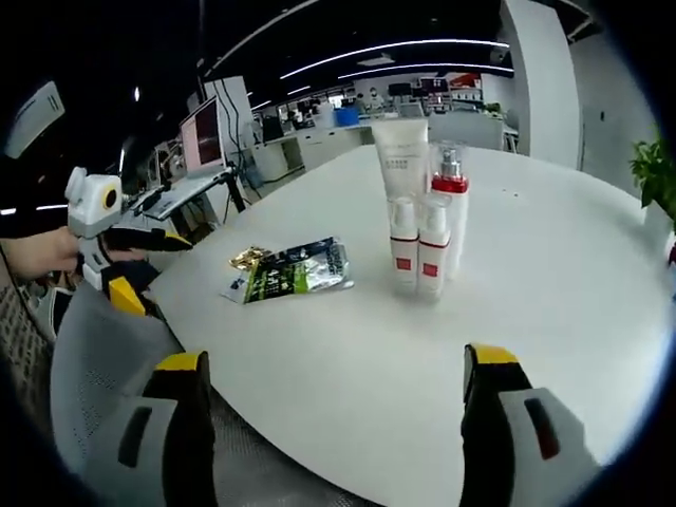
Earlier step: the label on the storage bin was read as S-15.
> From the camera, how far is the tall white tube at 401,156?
About 0.208 meters.
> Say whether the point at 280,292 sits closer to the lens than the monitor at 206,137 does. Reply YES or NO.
YES.
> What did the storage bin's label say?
S-15
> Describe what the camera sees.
A white table holds a group of white cosmetic containers with red details, and a shiny green and black packet lies flat nearby. Gripper jaws with yellow tips reach in from the bottom, and another similar gripper is visible on the left. Behind the table is an office with desks, screens and bright strip lights on a dark ceiling.
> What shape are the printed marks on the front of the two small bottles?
Square
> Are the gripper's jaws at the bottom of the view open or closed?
The jaws are open, with a wide gap between them.
